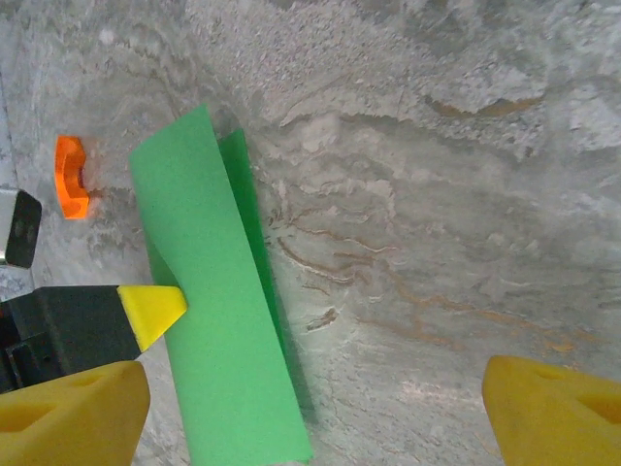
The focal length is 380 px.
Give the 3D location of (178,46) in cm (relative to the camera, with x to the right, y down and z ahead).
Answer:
(-9.2, -12.8, 25.7)

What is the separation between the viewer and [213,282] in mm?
212

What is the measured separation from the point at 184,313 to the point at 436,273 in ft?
0.489

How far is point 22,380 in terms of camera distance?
16.9 centimetres

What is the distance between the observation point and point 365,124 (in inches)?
6.44

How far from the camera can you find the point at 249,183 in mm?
217

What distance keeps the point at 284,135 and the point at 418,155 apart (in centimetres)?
7.7

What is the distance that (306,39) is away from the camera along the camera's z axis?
0.181 meters

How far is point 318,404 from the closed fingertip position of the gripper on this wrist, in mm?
120

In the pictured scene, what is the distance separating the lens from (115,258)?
1.219 feet

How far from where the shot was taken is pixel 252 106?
0.212 metres

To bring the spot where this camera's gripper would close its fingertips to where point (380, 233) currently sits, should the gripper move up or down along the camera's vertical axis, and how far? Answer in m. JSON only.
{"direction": "up", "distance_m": 0.035}

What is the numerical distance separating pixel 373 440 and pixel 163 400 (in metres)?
0.225

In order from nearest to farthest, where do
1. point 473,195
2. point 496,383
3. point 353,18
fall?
point 496,383 < point 473,195 < point 353,18

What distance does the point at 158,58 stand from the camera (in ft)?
0.910

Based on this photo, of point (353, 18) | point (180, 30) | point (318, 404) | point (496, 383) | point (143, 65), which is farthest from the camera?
point (143, 65)

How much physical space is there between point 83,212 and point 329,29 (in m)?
0.362

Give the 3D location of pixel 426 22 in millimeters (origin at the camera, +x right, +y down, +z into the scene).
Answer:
(43, -79, 141)

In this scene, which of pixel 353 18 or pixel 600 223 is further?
pixel 353 18

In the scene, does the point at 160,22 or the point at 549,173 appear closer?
the point at 549,173

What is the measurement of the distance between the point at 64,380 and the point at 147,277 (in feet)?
0.855

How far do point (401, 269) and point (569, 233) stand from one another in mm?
62

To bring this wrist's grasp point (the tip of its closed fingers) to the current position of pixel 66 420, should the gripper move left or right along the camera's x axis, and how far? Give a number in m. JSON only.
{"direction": "left", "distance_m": 0.044}

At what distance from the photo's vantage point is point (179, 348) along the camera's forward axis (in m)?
0.230

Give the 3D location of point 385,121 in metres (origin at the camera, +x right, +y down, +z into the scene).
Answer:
(0.031, -0.046, 0.157)

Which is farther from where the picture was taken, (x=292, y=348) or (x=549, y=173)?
(x=292, y=348)

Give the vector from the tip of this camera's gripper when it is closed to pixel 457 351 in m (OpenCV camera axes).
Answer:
(0.055, 0.010, 0.052)
